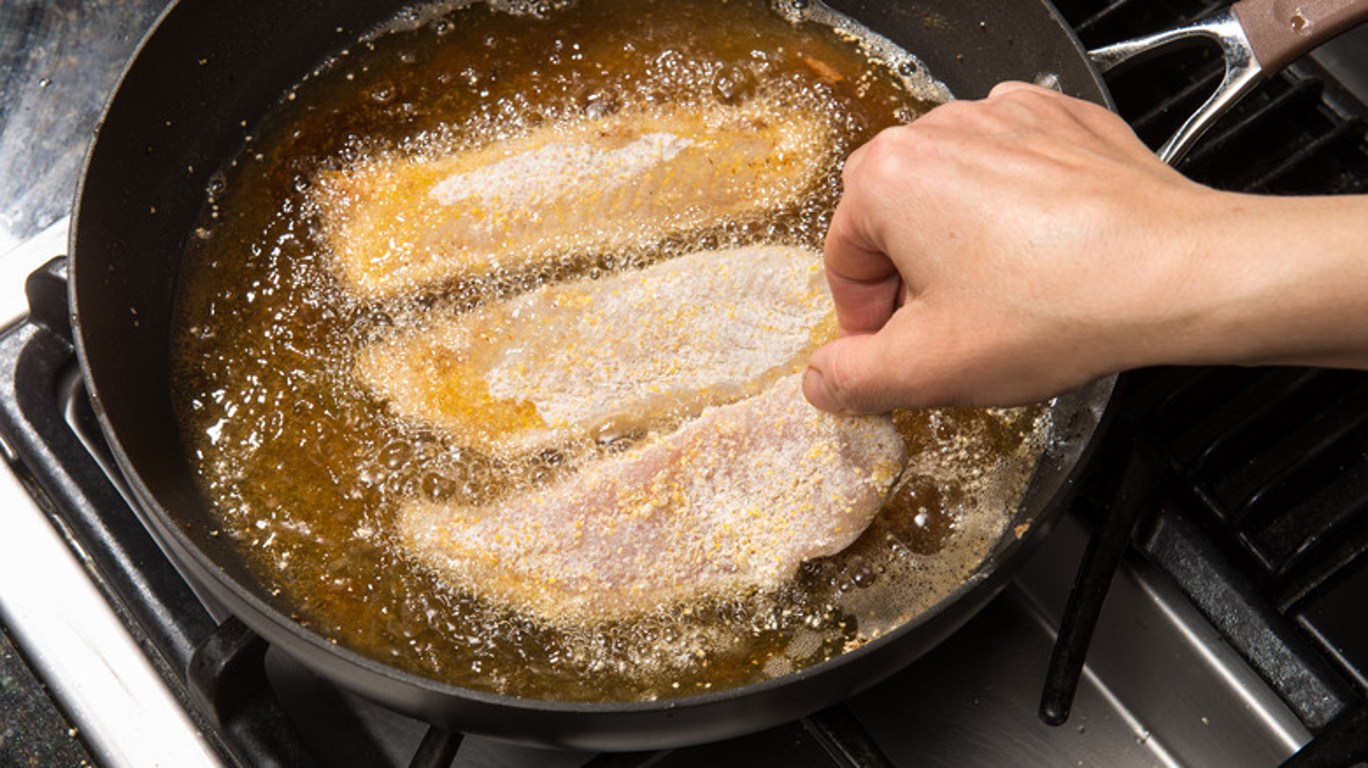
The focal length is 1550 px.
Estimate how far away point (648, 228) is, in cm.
45.6
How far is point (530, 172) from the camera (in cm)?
45.3
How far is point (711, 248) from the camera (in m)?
0.454
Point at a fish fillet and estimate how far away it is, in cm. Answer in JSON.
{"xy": [567, 192], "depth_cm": 45.3}
